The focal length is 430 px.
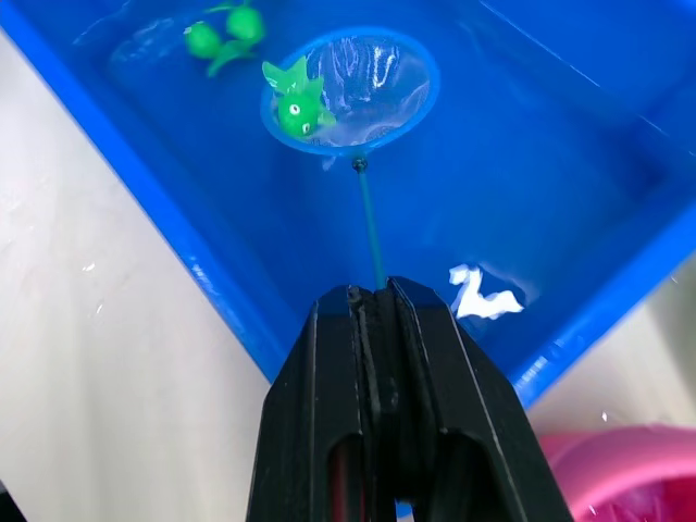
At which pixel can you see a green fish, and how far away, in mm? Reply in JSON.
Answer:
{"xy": [296, 107], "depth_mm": 188}

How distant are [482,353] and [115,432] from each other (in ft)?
0.65

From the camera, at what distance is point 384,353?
67 millimetres

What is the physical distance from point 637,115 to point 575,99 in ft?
0.09

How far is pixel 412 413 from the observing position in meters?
0.06

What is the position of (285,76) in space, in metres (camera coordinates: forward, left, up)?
(0.185, 0.028, 0.079)

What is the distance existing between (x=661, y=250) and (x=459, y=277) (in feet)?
0.24

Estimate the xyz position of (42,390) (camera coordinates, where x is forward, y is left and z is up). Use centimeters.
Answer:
(20.8, 15.1, -6.6)

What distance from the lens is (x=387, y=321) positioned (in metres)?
0.07

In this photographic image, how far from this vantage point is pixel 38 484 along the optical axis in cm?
19.4

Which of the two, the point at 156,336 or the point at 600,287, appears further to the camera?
the point at 156,336

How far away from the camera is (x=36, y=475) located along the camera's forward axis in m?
0.20

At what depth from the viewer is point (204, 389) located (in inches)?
7.73

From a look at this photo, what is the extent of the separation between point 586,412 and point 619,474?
3.02 inches

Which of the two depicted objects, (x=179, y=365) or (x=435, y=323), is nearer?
(x=435, y=323)

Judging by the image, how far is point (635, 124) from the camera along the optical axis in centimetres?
18.7

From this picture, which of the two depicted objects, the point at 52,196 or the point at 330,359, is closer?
the point at 330,359

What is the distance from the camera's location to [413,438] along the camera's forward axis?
0.198 feet
